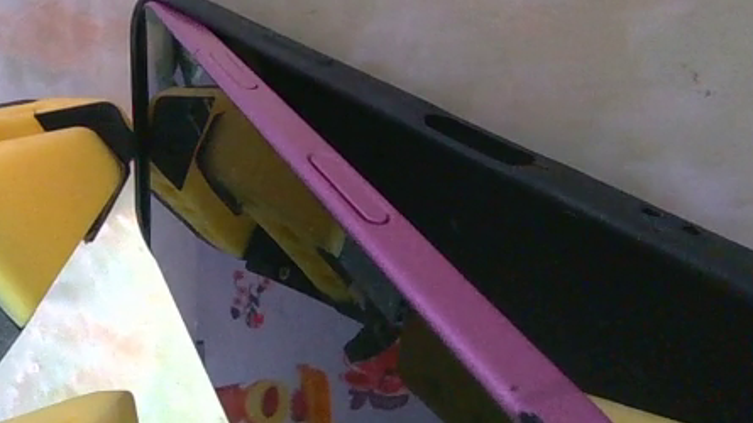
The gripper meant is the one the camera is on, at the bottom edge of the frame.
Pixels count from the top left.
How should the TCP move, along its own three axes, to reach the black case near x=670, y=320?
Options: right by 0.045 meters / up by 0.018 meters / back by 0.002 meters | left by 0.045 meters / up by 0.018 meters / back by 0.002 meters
right by 0.045 meters / up by 0.018 meters / back by 0.002 meters

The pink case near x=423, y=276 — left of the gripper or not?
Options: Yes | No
No

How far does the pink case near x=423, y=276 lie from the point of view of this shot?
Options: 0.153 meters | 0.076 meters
0.076 meters

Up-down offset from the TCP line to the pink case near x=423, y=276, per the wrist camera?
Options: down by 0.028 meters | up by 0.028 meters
up by 0.028 meters

